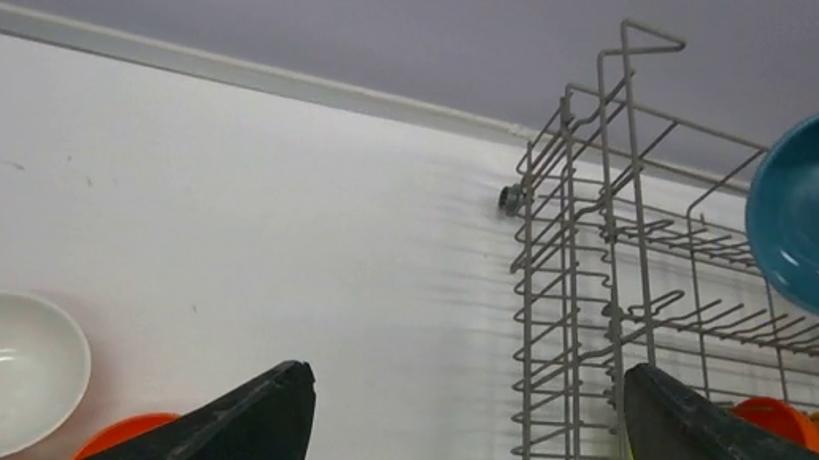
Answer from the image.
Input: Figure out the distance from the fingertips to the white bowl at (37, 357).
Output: Around 17.6 inches.
